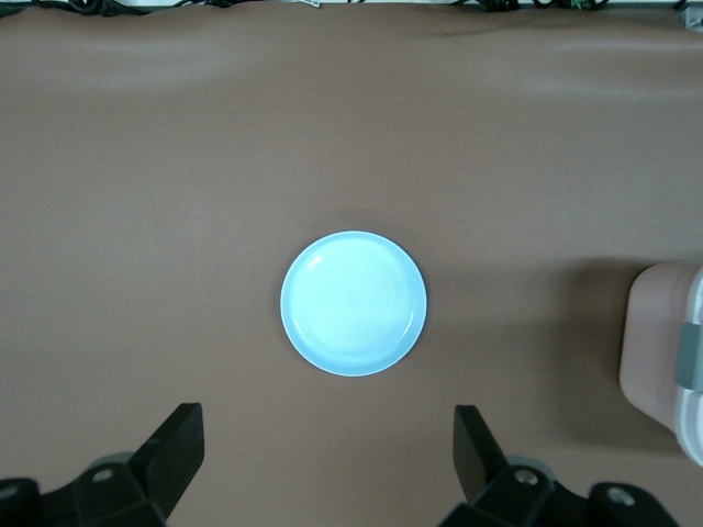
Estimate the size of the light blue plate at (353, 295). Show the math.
Actual size ≈ 18.5 cm
Opposite edges: (280, 304), (425, 304)
Apparent size = 425 - 280 = 145 px
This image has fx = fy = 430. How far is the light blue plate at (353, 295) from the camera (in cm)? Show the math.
Distance = focal length · actual size / apparent size = 430 · 18.5 / 145 = 54.9 cm
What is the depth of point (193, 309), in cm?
55.7
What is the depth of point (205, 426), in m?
0.56
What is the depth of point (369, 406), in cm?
56.6
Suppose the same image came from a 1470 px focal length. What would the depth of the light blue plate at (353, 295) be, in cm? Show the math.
Distance = focal length · actual size / apparent size = 1470 · 18.5 / 145 = 187.6 cm
